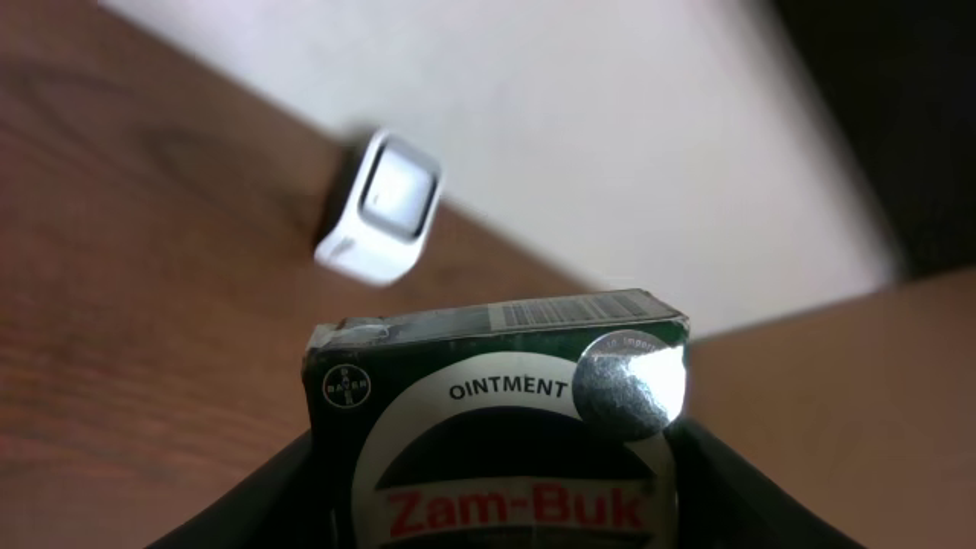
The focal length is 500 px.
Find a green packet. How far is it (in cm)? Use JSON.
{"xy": [493, 409], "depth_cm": 7.4}
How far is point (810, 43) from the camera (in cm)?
41.6
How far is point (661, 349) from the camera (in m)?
0.074
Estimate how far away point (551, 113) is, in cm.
49.4
